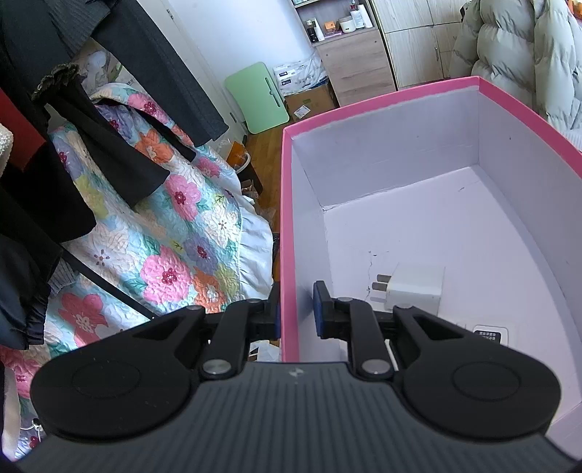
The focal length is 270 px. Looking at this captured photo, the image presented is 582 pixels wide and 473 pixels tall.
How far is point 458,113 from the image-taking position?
0.211 metres

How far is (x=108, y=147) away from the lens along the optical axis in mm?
601

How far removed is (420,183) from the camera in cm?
27.3

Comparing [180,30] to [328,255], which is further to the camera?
[180,30]

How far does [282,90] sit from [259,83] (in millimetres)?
271

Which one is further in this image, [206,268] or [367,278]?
[206,268]

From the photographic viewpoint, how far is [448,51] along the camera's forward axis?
137.1cm

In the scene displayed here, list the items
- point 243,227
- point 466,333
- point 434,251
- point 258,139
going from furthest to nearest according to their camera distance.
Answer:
point 258,139 → point 243,227 → point 434,251 → point 466,333

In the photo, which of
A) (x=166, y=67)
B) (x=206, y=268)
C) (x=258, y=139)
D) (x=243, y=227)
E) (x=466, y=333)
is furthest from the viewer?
(x=258, y=139)

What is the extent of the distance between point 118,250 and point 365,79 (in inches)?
70.74

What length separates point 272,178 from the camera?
1.738 metres

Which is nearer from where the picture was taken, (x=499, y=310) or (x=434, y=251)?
(x=499, y=310)

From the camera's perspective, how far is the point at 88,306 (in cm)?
47.3

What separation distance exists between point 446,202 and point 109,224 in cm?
62.3

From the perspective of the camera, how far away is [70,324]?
1.281 feet

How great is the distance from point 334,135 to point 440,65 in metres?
1.895

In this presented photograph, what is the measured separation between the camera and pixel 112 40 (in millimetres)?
498

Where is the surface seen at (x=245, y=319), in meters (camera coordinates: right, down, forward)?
(-0.016, 0.031, 0.085)

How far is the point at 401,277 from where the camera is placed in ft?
0.594

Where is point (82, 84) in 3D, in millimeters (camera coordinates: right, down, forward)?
(-641, -428, 551)

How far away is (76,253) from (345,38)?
5.940 feet

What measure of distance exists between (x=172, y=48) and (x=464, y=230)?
80.8 cm

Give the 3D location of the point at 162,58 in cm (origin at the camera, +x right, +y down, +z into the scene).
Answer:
(-36.6, -46.6, 58.9)
